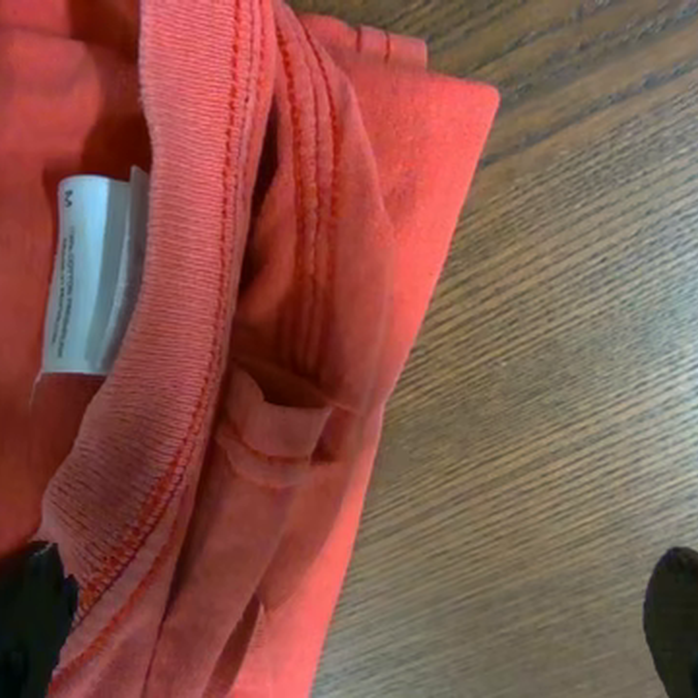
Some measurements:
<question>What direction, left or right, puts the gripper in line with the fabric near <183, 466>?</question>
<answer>I'd say left.</answer>
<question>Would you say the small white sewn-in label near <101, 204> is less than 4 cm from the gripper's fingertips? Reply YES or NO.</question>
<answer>NO</answer>
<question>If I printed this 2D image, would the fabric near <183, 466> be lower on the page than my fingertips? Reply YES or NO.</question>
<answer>NO.</answer>
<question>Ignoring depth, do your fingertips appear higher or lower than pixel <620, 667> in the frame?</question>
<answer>In the frame, the fingertips appear higher than pixel <620, 667>.</answer>
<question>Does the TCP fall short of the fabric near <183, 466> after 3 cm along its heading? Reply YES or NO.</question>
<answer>NO</answer>
